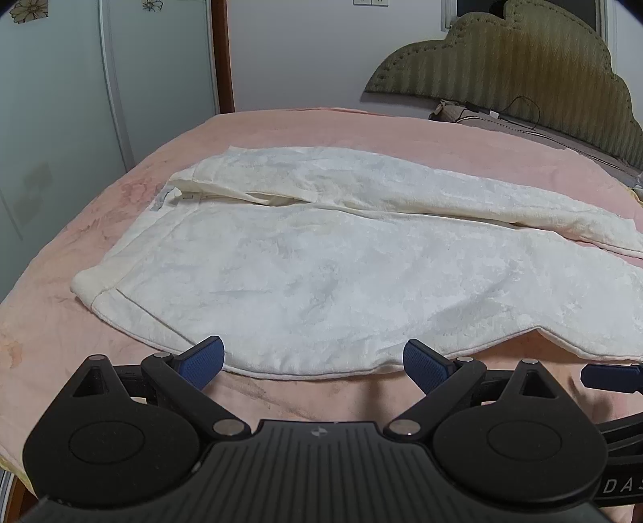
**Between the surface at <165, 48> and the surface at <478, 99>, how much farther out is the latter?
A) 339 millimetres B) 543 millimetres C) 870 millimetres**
A

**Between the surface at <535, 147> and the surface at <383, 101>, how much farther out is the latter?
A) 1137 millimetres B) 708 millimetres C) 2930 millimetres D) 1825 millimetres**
B

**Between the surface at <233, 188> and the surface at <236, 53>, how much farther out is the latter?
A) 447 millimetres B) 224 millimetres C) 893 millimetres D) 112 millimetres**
C

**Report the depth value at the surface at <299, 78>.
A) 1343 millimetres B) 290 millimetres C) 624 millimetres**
A

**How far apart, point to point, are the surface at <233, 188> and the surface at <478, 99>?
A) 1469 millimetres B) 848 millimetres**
A

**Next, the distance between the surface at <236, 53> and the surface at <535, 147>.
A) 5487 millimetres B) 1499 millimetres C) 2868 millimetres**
B

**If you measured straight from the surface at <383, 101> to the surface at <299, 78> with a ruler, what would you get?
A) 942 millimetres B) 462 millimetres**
B

